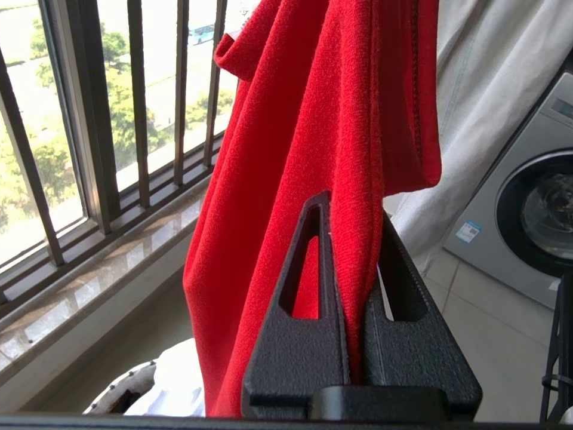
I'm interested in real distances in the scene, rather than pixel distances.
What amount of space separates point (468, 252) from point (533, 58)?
114.2cm

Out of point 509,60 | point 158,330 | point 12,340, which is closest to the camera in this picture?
point 509,60

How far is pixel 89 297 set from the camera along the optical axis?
95.8cm

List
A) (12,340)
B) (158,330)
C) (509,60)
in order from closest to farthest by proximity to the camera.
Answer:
(509,60) → (12,340) → (158,330)

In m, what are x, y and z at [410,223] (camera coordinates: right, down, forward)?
(0.277, 0.020, 0.857)

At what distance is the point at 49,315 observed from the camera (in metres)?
0.909

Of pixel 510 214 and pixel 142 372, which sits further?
pixel 510 214

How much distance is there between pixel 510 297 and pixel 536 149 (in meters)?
0.680

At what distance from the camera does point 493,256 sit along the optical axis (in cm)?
152.7

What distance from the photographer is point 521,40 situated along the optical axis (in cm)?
59.1

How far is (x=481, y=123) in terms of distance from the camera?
27.09 inches

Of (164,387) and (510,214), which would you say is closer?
(164,387)

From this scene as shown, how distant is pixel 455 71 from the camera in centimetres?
68.6

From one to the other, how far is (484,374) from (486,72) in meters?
1.119

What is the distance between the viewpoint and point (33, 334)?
871 mm

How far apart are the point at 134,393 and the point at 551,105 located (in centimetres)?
140.7

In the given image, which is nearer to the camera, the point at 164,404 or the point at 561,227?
the point at 164,404

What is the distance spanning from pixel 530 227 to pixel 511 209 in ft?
0.361

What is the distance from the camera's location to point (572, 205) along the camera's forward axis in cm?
142.5

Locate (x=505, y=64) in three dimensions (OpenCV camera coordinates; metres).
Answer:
(0.359, -0.247, 0.618)

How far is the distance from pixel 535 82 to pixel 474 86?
106mm

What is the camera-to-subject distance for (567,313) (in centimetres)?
47.9

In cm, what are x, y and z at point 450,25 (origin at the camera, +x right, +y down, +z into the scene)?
(27.6, -31.8, 64.1)
